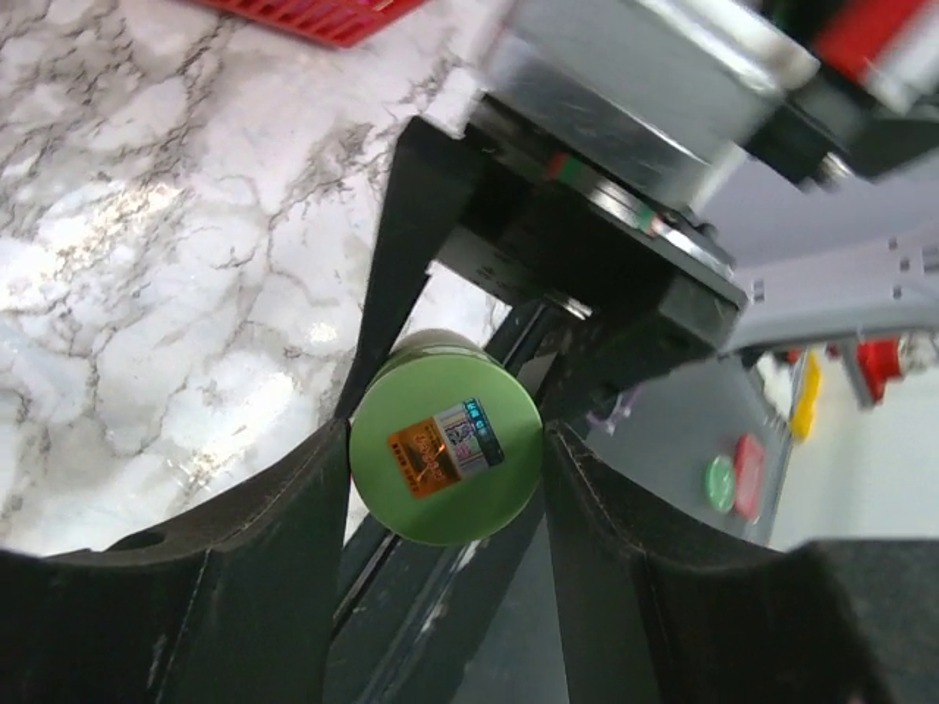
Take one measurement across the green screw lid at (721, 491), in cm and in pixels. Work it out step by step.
True size ≈ 7.5 cm
Edges: (721, 456), (721, 512)
Apparent size = 512 - 456 = 56 px
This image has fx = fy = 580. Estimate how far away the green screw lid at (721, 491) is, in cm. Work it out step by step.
Depth = focal length · true size / apparent size = 580 · 7.5 / 56 = 77.7 cm
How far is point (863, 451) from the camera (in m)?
2.346
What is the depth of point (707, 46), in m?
0.077
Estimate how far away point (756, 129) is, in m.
0.087
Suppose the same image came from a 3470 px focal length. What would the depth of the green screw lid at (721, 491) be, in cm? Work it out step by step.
Depth = focal length · true size / apparent size = 3470 · 7.5 / 56 = 464.7 cm
